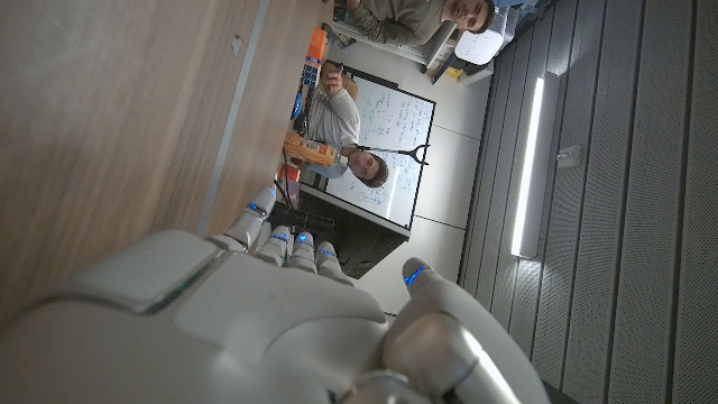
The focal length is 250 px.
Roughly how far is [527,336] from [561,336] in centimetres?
21.4

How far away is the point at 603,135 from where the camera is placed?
139.8 centimetres

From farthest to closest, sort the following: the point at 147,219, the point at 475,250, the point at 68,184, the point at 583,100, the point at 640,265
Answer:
the point at 475,250, the point at 583,100, the point at 640,265, the point at 147,219, the point at 68,184

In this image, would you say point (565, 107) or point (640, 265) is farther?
point (565, 107)

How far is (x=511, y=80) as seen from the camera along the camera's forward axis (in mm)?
2196

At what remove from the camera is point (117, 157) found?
128mm

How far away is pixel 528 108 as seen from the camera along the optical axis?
1.941 m

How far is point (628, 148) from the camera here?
1.268 m

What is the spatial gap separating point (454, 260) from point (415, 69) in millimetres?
1730

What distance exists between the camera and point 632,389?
1060mm

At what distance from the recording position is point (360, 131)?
6.589 ft

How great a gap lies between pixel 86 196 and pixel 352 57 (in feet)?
8.421

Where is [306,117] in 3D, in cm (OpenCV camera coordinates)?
(-17.5, -31.1, 92.0)

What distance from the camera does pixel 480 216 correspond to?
223.9cm

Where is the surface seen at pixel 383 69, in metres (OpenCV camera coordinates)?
(0.274, -1.213, 2.346)

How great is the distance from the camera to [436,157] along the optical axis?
2.370 metres

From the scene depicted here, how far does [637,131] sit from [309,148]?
1642mm

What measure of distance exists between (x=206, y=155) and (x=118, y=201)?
0.090 m

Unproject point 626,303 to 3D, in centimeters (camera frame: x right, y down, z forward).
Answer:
(125.2, 40.5, 114.3)

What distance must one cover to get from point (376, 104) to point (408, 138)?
369 mm

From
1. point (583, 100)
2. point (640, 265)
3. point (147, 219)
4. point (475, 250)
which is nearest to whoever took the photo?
point (147, 219)

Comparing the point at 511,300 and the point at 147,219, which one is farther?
the point at 511,300

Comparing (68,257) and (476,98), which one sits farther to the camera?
(476,98)
